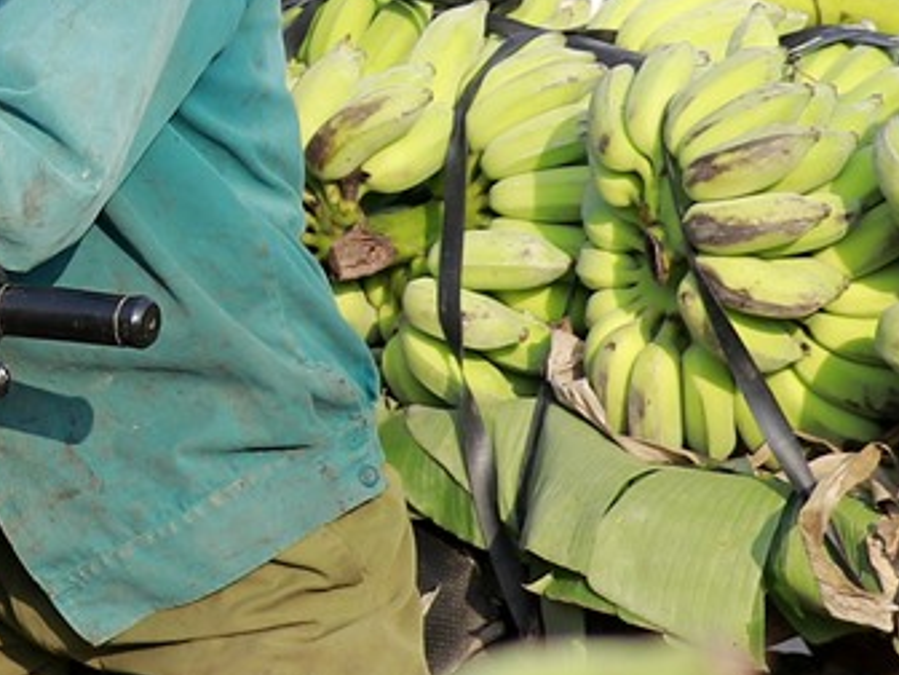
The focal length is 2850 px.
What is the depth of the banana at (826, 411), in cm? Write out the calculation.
Edges: (767, 374), (870, 442)
True size: about 16.2 cm
Size in the image = sqrt((870 - 767)^2 + (442 - 374)^2) = 123 px
Depth = focal length * true size / size in the image = 2850 * 16.2 / 123 = 375.4 cm
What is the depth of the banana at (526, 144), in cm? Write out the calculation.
Edges: (478, 166), (584, 128)
True size: about 15.8 cm
Size in the image = sqrt((584 - 478)^2 + (166 - 128)^2) = 113 px
Depth = focal length * true size / size in the image = 2850 * 15.8 / 113 = 398.5 cm
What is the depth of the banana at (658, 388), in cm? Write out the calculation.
Edges: (655, 339), (659, 449)
True size: about 14.6 cm
Size in the image = sqrt((659 - 655)^2 + (449 - 339)^2) = 110 px
Depth = focal length * true size / size in the image = 2850 * 14.6 / 110 = 378.3 cm
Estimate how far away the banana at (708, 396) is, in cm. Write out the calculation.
Edges: (702, 345), (716, 461)
True size: about 15.5 cm
Size in the image = sqrt((716 - 702)^2 + (461 - 345)^2) = 117 px
Depth = focal length * true size / size in the image = 2850 * 15.5 / 117 = 377.6 cm
